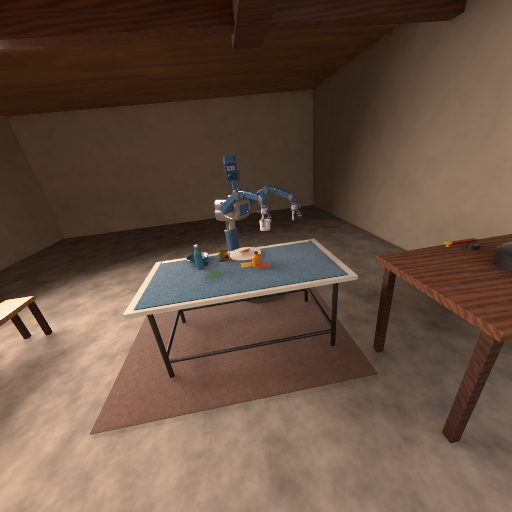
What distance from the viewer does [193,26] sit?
2.171 m

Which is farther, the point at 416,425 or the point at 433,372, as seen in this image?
the point at 433,372

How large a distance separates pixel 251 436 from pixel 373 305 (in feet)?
6.103

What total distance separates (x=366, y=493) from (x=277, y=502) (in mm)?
476

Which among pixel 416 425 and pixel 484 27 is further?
pixel 484 27

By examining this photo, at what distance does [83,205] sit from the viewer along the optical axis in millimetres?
6608

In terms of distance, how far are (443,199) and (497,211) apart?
64.9 centimetres

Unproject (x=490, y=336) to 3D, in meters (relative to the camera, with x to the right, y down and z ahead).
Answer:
(1.083, 0.372, 1.040)

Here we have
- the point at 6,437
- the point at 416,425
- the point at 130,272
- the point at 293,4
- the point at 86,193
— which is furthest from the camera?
the point at 86,193

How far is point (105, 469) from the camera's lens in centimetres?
141.5

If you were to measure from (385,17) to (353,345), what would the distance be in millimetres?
3381

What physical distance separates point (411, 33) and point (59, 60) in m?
4.943

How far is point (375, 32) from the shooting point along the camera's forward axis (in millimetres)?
3436

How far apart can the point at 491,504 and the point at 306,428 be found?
92.1 centimetres

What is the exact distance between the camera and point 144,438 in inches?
61.20

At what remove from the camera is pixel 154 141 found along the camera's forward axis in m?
6.239

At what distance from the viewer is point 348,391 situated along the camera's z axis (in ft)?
5.599

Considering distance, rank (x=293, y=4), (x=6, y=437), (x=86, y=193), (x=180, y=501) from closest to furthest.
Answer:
(x=180, y=501), (x=6, y=437), (x=293, y=4), (x=86, y=193)

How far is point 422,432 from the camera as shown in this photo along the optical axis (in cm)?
142.1

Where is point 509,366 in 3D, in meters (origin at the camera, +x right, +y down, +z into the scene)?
(1.975, 0.861, 1.756)

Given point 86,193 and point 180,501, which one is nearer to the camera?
point 180,501

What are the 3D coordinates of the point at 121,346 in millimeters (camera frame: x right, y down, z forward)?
(-1429, 961, 2393)

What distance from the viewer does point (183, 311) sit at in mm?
2830
